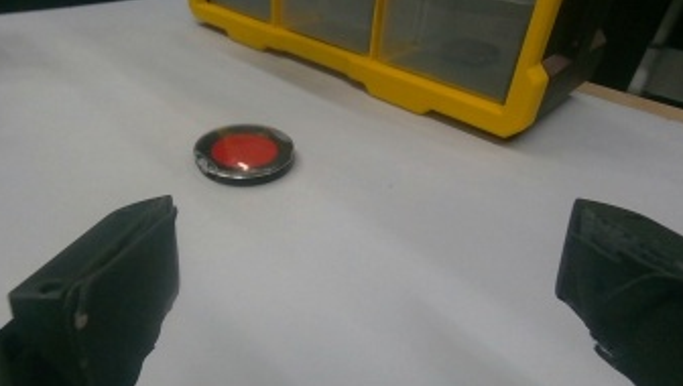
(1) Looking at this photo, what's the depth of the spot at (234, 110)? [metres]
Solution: 0.332 metres.
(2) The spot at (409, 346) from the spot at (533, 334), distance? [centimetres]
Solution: 5.4 centimetres.
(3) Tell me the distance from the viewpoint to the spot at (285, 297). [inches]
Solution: 7.5 inches.
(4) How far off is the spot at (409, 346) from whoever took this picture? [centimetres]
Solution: 17.6 centimetres.
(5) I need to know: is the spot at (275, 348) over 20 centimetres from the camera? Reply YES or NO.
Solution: NO.
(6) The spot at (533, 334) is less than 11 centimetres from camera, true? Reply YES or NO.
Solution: NO.
